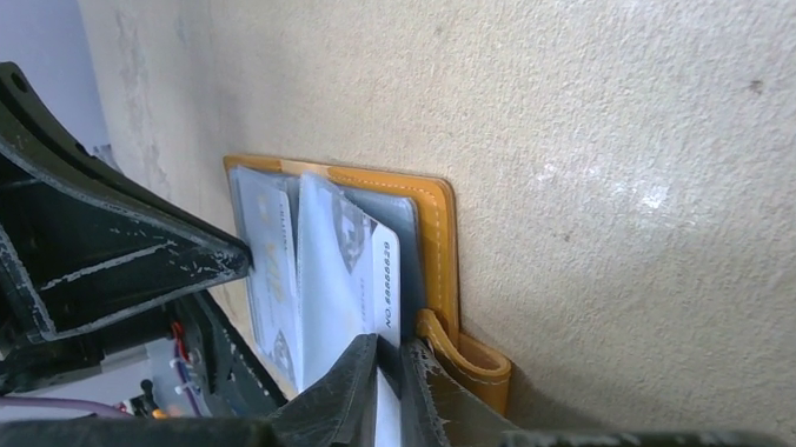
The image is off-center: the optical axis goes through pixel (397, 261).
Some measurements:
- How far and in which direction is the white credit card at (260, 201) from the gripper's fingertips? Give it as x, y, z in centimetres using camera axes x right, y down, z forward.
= (-5.5, -5.1, 6.4)
